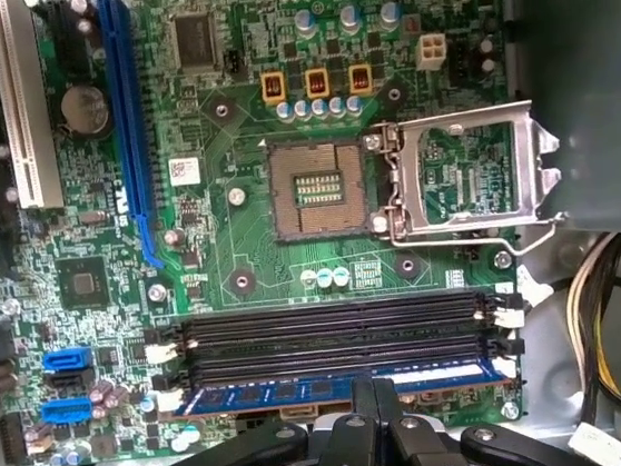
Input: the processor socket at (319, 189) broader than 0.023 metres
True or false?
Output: true
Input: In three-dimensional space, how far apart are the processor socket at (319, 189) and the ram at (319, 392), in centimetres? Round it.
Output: My estimate is 9 centimetres.
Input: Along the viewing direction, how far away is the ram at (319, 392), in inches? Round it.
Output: About 7 inches from the camera.
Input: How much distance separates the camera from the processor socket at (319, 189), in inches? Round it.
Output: I'd say 8 inches.
